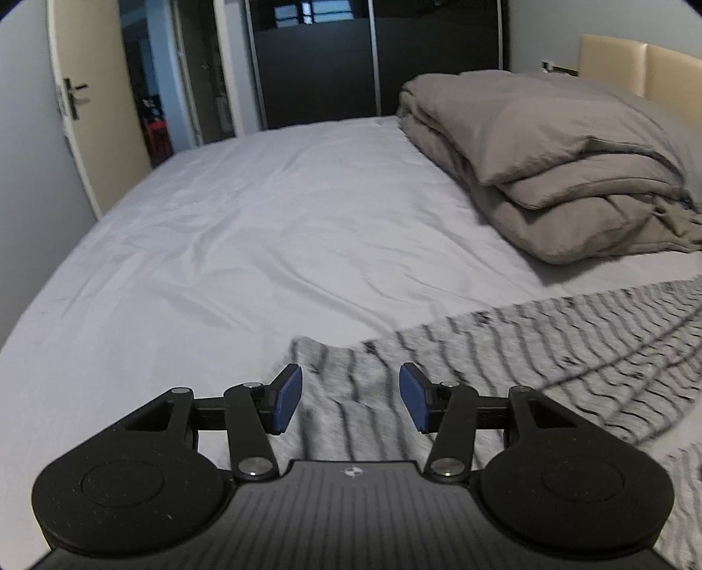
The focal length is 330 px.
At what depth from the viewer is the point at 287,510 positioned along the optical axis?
0.048 meters

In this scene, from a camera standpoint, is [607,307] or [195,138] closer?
[607,307]

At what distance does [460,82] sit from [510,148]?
1.615 feet

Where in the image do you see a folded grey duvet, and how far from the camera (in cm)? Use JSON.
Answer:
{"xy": [549, 167], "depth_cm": 39.7}

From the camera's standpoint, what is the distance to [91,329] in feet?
1.160

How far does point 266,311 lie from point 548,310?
31.5cm

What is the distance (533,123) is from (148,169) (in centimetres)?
237.5

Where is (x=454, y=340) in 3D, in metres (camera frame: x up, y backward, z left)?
(-0.046, -0.300, -0.098)

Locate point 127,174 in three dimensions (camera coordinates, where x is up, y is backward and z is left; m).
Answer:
(0.749, -1.627, 1.430)

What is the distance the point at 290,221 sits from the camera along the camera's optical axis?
0.518 m

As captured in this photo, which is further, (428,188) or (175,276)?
(428,188)

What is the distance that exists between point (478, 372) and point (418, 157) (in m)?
0.624

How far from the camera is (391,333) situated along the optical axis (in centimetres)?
31.8

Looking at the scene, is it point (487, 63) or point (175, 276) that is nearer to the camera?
point (175, 276)

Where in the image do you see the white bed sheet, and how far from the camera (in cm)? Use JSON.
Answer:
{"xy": [246, 246], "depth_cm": 46.9}

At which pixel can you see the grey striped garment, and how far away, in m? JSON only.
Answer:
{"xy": [540, 351], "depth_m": 0.272}

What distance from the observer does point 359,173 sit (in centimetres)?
66.3

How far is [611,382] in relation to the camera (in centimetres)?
22.9

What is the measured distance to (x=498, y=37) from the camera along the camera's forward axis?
1.610 metres

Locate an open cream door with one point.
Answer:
(88,101)

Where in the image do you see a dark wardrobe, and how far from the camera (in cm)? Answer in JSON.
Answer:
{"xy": [373, 62], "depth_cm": 174.2}

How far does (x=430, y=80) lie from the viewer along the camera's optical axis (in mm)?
830
